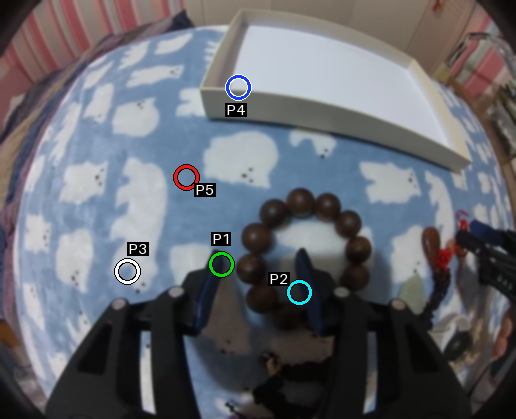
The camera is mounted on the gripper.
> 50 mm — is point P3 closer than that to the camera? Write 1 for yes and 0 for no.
0
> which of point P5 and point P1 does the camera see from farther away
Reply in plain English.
Given point P5 and point P1, the farther one from the lens is point P5.
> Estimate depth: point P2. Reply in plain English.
The camera sees point P2 at a depth of 122 mm.
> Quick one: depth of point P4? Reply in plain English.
The distance between the lens and point P4 is 174 mm.
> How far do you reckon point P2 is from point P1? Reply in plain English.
The 3D distance between point P2 and point P1 comes to 55 mm.
